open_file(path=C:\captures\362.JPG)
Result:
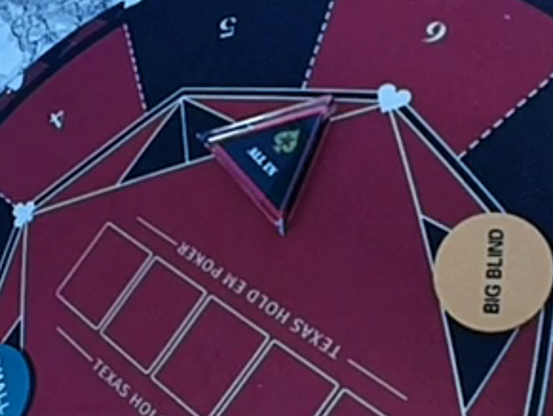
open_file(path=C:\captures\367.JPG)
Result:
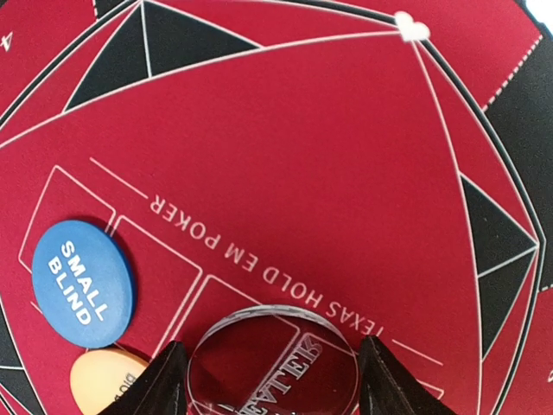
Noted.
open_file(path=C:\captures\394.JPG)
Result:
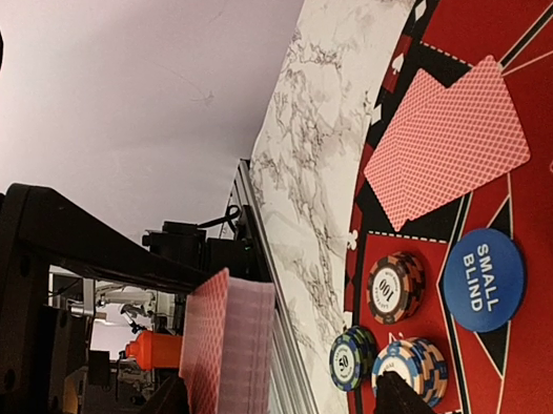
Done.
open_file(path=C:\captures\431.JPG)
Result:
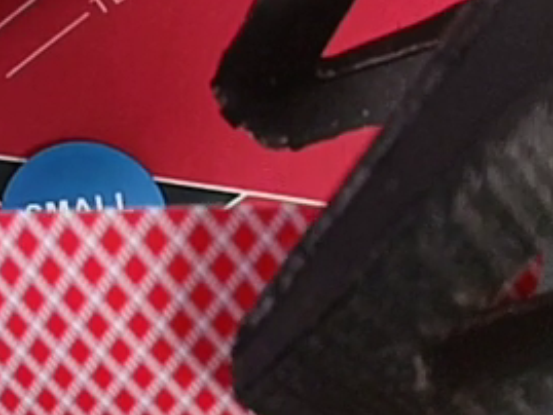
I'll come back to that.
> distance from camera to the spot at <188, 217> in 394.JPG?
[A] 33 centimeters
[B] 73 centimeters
[B] 73 centimeters
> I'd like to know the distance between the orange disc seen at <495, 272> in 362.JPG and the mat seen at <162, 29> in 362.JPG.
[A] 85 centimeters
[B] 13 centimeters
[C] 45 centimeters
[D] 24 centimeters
[D] 24 centimeters
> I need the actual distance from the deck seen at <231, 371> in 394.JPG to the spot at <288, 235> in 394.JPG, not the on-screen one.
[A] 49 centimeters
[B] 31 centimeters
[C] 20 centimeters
[B] 31 centimeters
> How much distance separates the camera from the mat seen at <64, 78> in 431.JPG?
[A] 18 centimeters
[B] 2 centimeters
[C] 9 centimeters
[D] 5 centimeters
[A] 18 centimeters
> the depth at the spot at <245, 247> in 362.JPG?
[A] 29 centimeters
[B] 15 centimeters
[A] 29 centimeters
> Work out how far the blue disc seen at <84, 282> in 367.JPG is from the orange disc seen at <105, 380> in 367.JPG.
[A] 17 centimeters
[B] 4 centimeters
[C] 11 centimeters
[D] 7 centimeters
[B] 4 centimeters
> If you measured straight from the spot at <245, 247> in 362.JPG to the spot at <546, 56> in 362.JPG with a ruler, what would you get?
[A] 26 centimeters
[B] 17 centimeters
[B] 17 centimeters
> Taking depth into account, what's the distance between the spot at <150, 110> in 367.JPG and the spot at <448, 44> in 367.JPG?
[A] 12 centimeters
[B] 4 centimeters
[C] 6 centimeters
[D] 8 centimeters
[A] 12 centimeters
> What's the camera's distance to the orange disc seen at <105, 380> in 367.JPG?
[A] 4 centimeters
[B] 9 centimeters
[B] 9 centimeters
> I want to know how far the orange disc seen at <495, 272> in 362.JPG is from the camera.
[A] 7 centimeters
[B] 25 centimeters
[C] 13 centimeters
[B] 25 centimeters
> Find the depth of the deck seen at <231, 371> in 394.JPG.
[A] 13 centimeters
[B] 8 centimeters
[B] 8 centimeters
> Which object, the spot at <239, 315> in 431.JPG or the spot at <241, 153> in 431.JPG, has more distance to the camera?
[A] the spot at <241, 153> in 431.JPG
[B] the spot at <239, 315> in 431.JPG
[A] the spot at <241, 153> in 431.JPG
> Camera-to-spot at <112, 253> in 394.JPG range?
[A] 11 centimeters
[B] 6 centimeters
[A] 11 centimeters
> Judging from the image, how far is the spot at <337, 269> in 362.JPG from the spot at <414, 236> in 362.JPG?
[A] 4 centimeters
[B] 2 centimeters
[A] 4 centimeters
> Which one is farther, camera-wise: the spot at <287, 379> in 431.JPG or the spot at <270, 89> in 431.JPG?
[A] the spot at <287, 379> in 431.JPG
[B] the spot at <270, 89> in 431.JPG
[B] the spot at <270, 89> in 431.JPG
